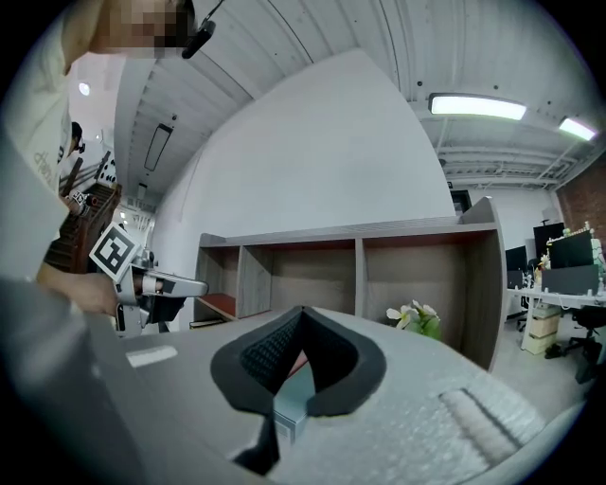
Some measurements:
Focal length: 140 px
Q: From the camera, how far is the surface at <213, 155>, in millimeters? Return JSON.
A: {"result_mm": 1094}
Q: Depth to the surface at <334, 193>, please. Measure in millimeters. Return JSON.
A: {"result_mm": 431}
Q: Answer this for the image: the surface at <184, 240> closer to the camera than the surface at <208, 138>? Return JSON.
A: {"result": true}
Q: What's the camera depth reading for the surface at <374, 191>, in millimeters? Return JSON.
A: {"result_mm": 372}
